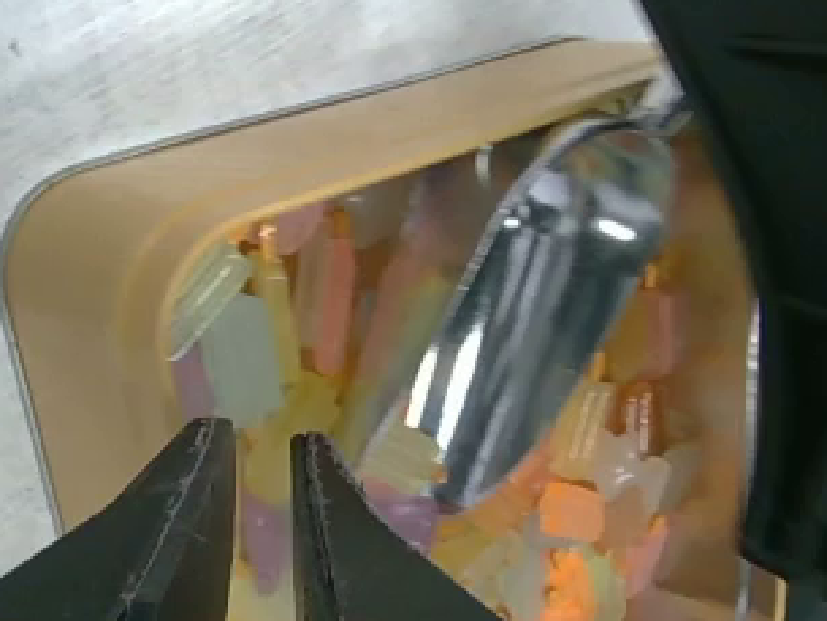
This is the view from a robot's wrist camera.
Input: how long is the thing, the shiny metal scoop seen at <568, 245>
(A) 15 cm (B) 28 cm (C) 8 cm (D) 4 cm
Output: C
